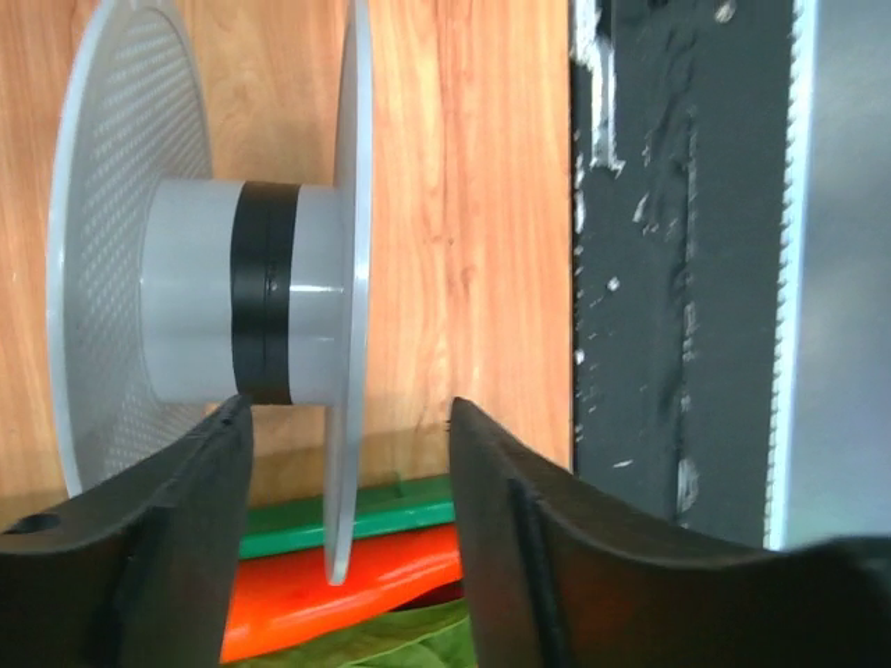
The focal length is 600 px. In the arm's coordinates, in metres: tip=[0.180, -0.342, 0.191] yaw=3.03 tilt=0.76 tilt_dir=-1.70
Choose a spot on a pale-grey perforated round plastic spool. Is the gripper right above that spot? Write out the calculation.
Pale-grey perforated round plastic spool: pixel (138, 305)
Going straight down, the gripper lands at: (350, 409)
Offset right in the picture ≈ -0.064 m
Offset up in the picture ≈ 0.022 m
Picture right, in the arm's axes = (cos(yaw), sin(yaw)) = (cos(3.03), sin(3.03)) = (-0.994, 0.111)
Picture up, in the arm's axes = (-sin(yaw), cos(yaw)) = (-0.111, -0.994)
Move = offset right × picture right + offset up × picture up = -0.064 × (-0.994, 0.111) + 0.022 × (-0.111, -0.994) = (0.061, -0.029) m
New position = tip + move = (0.180, -0.342) + (0.061, -0.029) = (0.241, -0.371) m
Length of the move = √(0.061² + (-0.029)²) = 0.068 m
Lined up (within 0.02 m)? 0.068 ≥ 0.02, so no
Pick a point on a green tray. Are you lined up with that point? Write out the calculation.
Green tray: pixel (400, 507)
Going straight down, the gripper lands at: (350, 409)
Offset right in the picture ≈ 0.028 m
Offset up in the picture ≈ -0.080 m
Picture right, in the arm's axes = (cos(yaw), sin(yaw)) = (cos(3.03), sin(3.03)) = (-0.994, 0.111)
Picture up, in the arm's axes = (-sin(yaw), cos(yaw)) = (-0.111, -0.994)
Move = offset right × picture right + offset up × picture up = 0.028 × (-0.994, 0.111) + (-0.080) × (-0.111, -0.994) = (-0.019, 0.083) m
New position = tip + move = (0.180, -0.342) + (-0.019, 0.083) = (0.161, -0.259) m
Length of the move = √((-0.019)² + 0.083²) = 0.085 m
Lined up (within 0.02 m)? 0.085 ≥ 0.02, so no
